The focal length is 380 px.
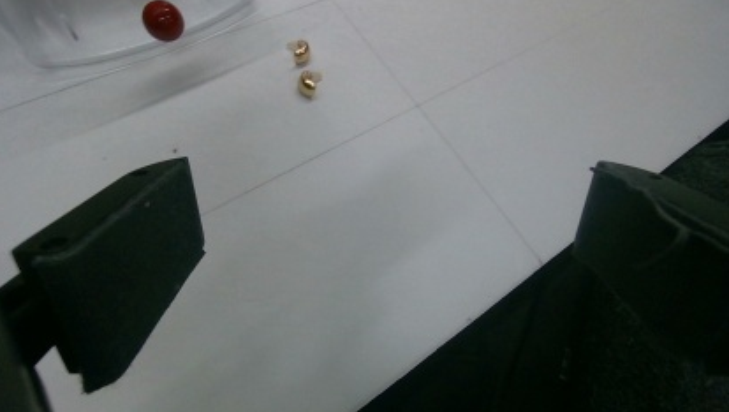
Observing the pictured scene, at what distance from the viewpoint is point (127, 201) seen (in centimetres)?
6.6

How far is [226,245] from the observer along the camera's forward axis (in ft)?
0.56

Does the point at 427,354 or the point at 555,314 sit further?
the point at 555,314

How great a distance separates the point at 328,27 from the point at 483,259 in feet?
0.53

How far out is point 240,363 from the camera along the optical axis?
0.15 meters

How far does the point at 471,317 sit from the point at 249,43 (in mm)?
187

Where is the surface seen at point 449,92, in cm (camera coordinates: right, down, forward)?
(5.0, -6.6, 22.4)

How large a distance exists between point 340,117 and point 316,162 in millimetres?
31

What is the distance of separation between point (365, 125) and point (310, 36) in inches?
2.66

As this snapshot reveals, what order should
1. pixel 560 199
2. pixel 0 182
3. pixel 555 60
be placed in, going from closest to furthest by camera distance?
1. pixel 0 182
2. pixel 560 199
3. pixel 555 60

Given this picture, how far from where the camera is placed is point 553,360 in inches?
7.18

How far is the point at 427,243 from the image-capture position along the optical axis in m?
0.19

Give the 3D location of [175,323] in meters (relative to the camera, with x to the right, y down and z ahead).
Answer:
(-0.077, 0.048, 0.154)

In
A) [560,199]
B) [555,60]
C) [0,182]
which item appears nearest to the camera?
[0,182]

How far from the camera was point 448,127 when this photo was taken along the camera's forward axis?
0.21 m

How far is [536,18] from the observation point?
0.854ft

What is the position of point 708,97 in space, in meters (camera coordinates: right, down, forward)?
(0.233, -0.073, 0.258)

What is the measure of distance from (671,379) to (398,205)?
152 mm

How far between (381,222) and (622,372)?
0.14 m

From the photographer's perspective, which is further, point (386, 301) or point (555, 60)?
point (555, 60)

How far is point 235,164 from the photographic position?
18.5 centimetres

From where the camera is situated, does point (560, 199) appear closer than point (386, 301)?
No

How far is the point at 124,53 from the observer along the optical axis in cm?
19.9
